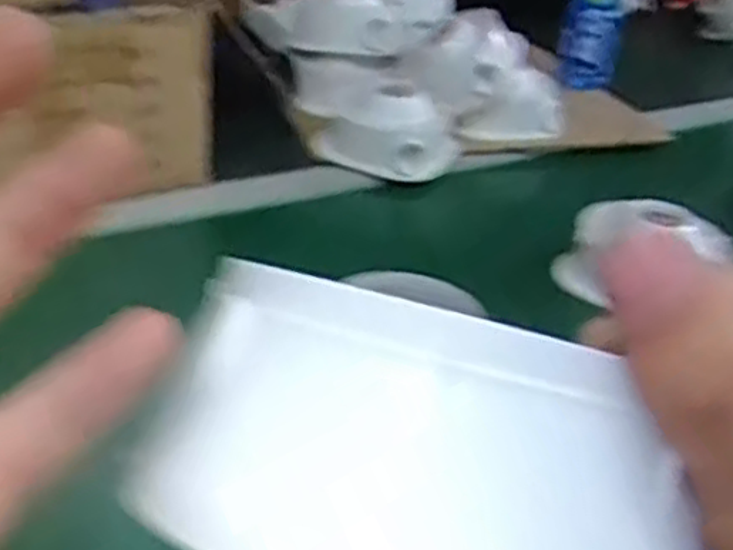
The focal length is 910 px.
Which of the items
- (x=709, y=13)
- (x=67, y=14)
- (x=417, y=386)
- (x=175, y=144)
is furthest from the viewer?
(x=709, y=13)

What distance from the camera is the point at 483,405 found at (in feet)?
0.494

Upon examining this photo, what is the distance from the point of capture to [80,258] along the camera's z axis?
0.746 metres

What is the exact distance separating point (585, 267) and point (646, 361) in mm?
629

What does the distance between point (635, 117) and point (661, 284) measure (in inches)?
39.60

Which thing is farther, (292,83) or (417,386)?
(292,83)

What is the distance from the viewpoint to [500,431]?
0.492 ft

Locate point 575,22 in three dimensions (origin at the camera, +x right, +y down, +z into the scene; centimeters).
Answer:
(26.6, -32.1, 114.1)

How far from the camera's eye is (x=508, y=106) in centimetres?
101.5

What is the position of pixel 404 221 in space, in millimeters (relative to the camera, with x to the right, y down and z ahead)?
(42, -58, 996)

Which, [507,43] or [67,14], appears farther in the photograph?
[507,43]

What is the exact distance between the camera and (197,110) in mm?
831

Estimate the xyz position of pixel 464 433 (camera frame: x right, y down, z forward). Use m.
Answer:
(0.016, 0.026, 0.151)

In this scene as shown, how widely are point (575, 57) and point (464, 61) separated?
272mm

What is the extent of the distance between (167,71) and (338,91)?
25.4 cm

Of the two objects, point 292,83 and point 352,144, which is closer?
point 352,144

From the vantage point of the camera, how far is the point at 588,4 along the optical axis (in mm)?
1125

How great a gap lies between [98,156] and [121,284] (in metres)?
0.634

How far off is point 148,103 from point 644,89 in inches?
44.74

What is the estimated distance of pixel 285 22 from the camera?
1067mm

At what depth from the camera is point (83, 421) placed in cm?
15.8

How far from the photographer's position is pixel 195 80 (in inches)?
32.14

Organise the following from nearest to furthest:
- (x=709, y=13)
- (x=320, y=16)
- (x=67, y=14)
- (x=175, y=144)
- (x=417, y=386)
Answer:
(x=417, y=386)
(x=67, y=14)
(x=175, y=144)
(x=320, y=16)
(x=709, y=13)
